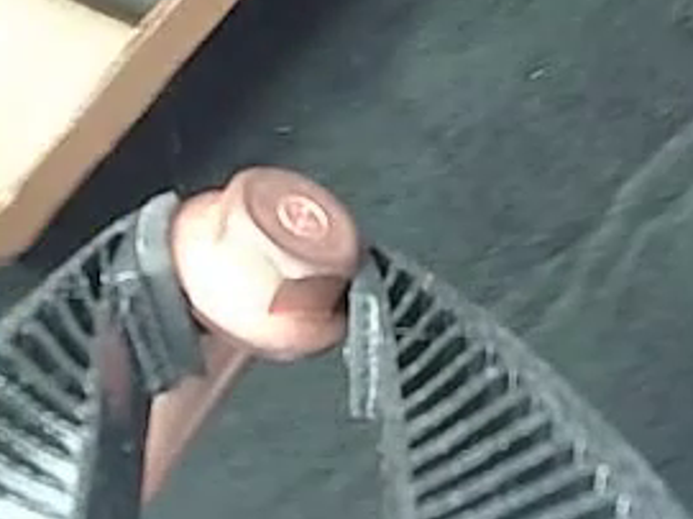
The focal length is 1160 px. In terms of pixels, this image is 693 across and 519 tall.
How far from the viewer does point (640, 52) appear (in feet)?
0.603

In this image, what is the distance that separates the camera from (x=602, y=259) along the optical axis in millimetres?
190

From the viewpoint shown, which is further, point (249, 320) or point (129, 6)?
point (129, 6)

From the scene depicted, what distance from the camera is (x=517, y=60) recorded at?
0.605 feet

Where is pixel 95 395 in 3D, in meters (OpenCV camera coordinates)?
(-0.022, 0.012, 0.104)

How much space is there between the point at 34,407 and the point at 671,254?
4.67 inches

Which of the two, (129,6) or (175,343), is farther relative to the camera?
(129,6)

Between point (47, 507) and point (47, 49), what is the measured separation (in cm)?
12.1

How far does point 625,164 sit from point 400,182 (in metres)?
0.036

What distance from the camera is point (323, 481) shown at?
0.661 feet

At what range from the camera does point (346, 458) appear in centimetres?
20.0

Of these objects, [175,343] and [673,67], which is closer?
[175,343]

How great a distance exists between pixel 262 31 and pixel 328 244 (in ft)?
0.239

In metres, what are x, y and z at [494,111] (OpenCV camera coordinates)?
(0.024, -0.024, 0.186)

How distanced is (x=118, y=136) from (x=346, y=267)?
0.262 ft

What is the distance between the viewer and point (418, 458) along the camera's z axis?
0.327 ft

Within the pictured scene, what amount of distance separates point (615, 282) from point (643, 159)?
0.020m

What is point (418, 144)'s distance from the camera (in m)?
0.188

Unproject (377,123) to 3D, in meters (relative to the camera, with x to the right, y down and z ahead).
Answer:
(0.005, -0.022, 0.188)

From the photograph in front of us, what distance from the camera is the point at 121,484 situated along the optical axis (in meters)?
0.103

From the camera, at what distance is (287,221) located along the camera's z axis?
125mm
